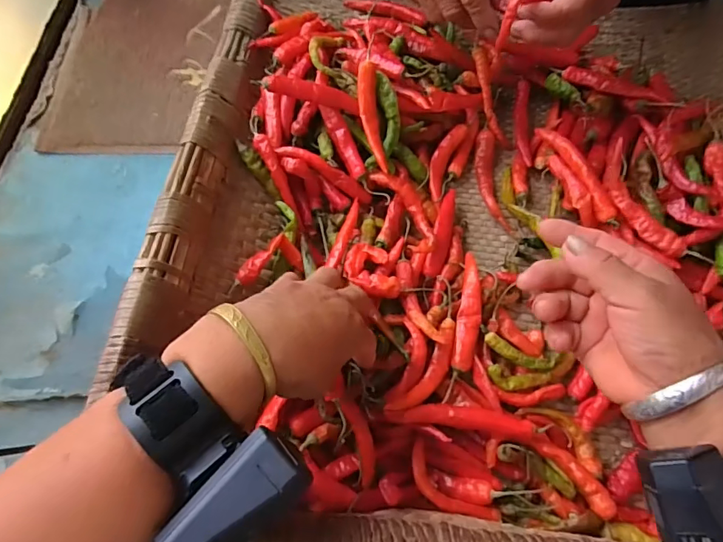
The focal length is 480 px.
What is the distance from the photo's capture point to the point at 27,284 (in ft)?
2.585

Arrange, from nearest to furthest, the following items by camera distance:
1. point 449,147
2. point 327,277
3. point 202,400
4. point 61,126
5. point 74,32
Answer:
point 202,400
point 327,277
point 449,147
point 61,126
point 74,32

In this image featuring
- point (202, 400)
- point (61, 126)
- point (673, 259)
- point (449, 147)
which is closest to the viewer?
point (202, 400)

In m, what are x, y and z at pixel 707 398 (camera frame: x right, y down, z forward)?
(0.167, 0.062, 0.230)

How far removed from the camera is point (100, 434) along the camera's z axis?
0.217 m

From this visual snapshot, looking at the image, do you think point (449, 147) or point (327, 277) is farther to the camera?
point (449, 147)

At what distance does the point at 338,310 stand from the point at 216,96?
0.258 metres

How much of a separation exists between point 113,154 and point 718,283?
3.033ft

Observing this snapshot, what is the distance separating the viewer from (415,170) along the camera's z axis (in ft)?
1.511

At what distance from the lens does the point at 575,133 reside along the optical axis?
1.574 feet

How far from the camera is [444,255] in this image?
0.423 m

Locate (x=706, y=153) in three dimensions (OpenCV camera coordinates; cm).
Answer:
(30.6, -10.5, 42.3)

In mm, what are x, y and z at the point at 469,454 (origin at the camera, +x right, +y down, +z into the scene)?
(84, 143, 371)

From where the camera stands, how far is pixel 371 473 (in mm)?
348

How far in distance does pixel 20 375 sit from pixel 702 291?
0.890 m

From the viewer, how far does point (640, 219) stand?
0.406 m

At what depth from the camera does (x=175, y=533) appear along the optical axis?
211 millimetres

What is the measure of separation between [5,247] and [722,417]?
0.981 m

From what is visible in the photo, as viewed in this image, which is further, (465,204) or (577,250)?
(465,204)

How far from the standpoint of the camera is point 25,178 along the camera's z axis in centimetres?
87.7

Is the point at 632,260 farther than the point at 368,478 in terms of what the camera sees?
No

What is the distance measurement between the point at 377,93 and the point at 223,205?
0.577ft

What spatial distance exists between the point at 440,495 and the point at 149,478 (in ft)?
0.684
